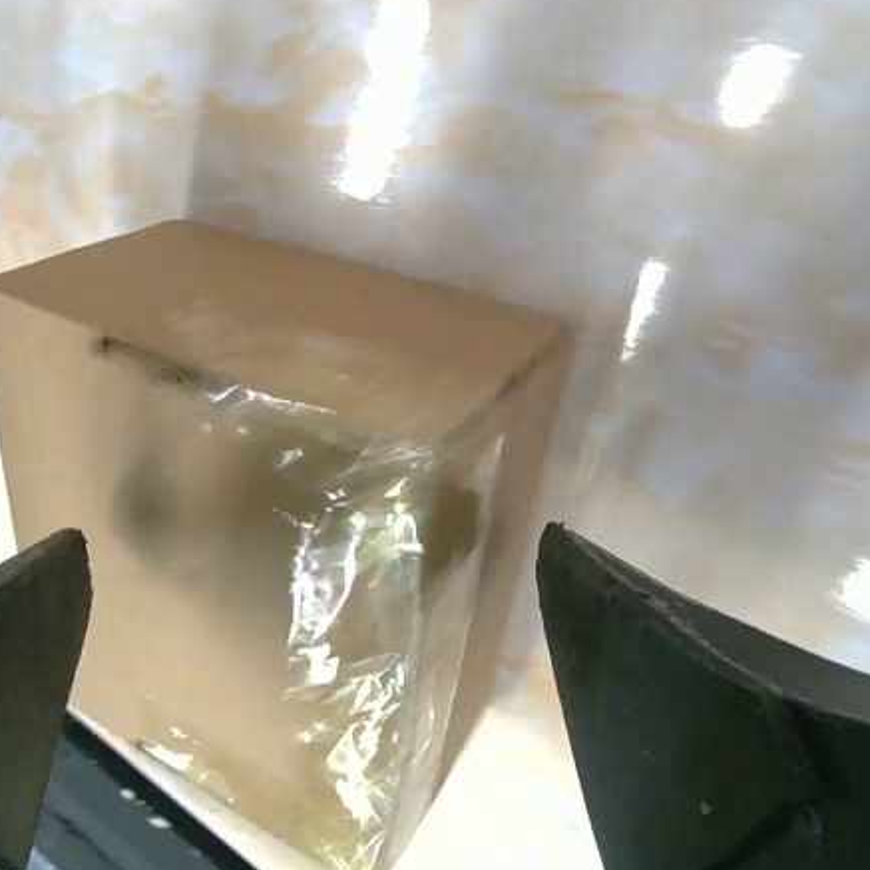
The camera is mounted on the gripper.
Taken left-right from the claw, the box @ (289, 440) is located 0.3 cm left.
